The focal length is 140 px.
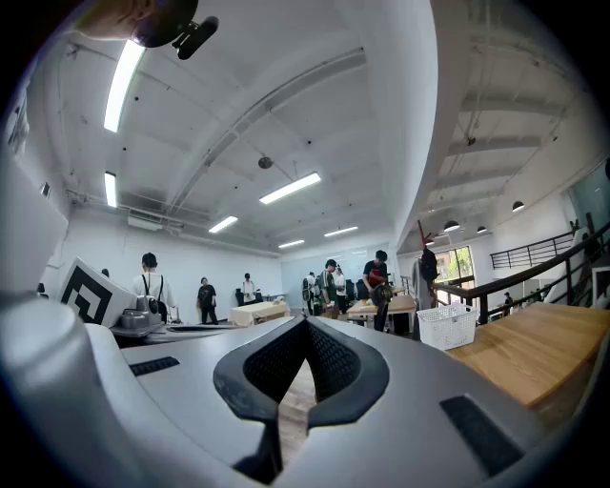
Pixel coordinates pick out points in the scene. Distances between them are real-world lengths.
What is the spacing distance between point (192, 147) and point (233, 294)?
436.0 cm

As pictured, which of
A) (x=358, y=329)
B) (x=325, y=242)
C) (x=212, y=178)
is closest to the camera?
(x=358, y=329)

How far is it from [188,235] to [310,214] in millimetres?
3837

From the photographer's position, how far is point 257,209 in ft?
13.48

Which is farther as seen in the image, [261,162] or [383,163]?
[383,163]

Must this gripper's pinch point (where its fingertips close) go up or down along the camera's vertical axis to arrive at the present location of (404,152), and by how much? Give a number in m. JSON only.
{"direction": "up", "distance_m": 1.227}

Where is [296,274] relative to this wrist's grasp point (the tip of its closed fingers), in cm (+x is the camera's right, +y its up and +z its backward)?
(-51.1, -118.0, -594.2)

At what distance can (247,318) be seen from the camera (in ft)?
8.08

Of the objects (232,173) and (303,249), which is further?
(303,249)

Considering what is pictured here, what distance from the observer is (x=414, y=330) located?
103.4 centimetres

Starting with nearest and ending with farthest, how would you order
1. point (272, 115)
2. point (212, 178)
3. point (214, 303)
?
point (272, 115), point (212, 178), point (214, 303)

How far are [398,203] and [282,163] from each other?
2.54m

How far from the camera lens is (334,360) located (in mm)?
69

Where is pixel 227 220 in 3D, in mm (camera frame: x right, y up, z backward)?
(-1822, 551, -2922)

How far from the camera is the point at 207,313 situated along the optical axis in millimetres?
3471

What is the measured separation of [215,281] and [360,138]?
5.34 metres

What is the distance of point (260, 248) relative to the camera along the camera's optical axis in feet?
17.83

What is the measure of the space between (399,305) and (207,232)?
15.598 feet

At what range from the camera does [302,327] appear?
0.321ft

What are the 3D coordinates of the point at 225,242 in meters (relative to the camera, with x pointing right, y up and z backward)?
(-2.610, 0.085, -4.105)

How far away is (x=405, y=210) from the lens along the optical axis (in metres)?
2.29

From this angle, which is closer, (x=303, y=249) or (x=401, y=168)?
(x=401, y=168)

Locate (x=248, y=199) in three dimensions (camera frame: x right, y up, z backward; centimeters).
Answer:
(-162.6, 122.3, -357.4)

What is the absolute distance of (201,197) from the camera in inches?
119.56

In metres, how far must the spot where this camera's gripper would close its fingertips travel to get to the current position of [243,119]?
2.29

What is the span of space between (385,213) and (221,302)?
6.55 metres

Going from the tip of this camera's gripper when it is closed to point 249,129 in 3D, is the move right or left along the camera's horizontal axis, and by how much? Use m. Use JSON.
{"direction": "left", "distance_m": 0.831}
